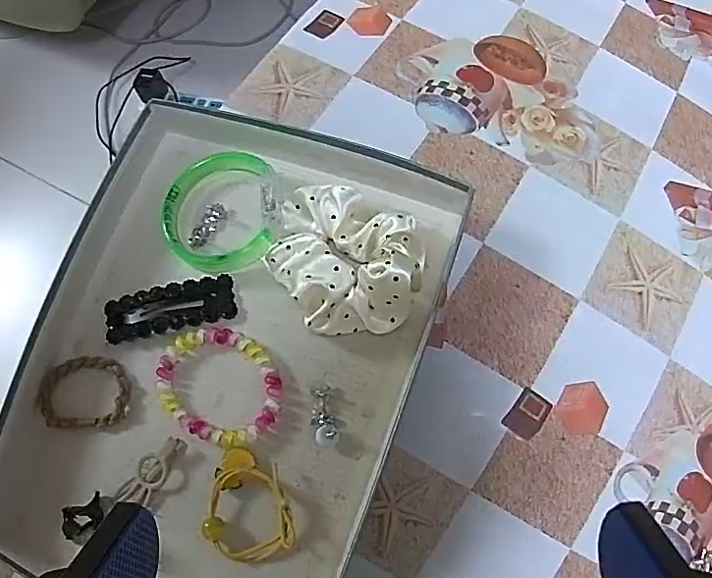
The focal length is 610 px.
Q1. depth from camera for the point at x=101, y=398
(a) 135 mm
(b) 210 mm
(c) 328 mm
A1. c

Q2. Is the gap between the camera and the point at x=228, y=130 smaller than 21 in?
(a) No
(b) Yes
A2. b

